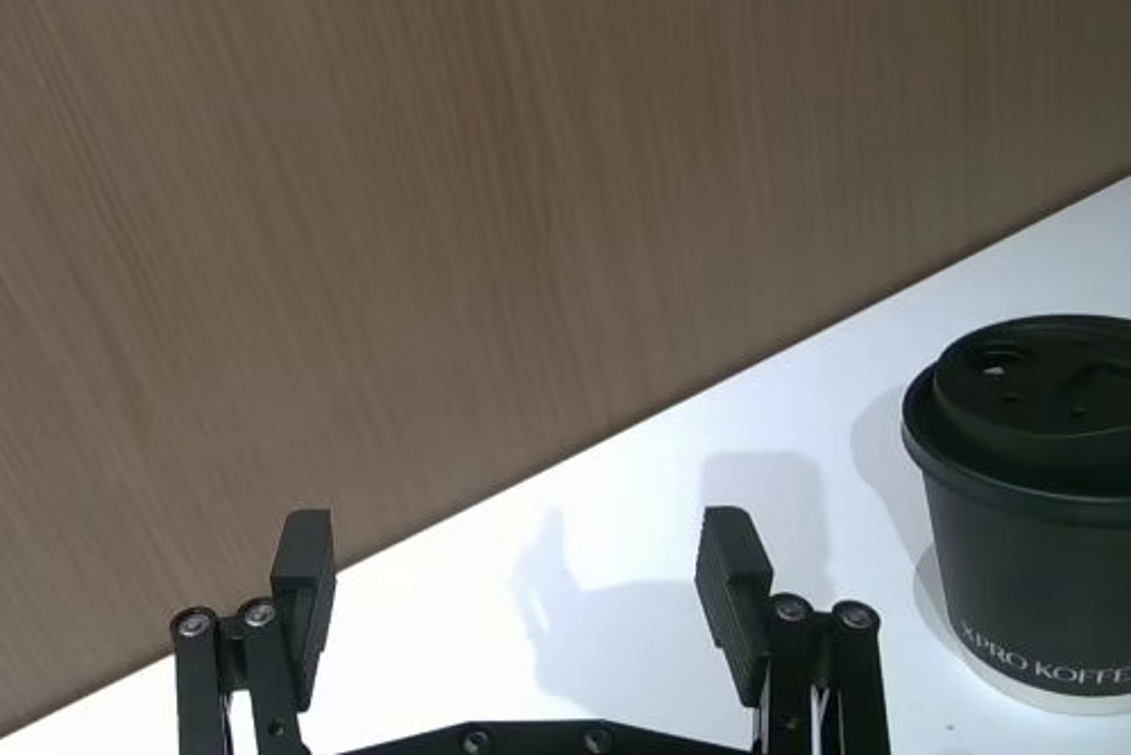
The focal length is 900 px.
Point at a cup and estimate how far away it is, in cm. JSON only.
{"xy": [1066, 490], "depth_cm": 22.7}
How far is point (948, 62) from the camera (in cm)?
50.2
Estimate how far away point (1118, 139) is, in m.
0.586
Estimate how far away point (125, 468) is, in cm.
37.8
